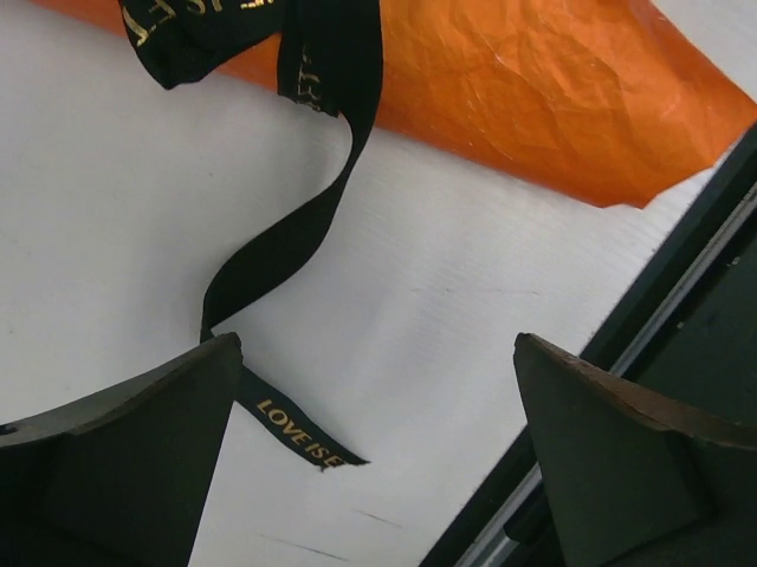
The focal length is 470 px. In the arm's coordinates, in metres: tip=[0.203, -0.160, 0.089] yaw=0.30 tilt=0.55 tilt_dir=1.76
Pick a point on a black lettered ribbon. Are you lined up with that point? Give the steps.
Black lettered ribbon: pixel (182, 38)
Where the gripper would land: (367, 278)
Error right in the image ≈ -0.053 m
Error up in the image ≈ 0.091 m
Image right, in the arm's axes = (cos(yaw), sin(yaw)) = (cos(0.30), sin(0.30)) = (0.955, 0.296)
Image up, in the arm's axes = (-sin(yaw), cos(yaw)) = (-0.296, 0.955)
Move = error right × image right + error up × image up = -0.053 × (0.955, 0.296) + 0.091 × (-0.296, 0.955) = (-0.078, 0.071) m
Target = tip + move = (0.203, -0.160) + (-0.078, 0.071) = (0.125, -0.089) m
Length of the move = √((-0.078)² + 0.071²) = 0.105 m
Lined up (within 0.02 m)? 0.105 ≥ 0.02, so no
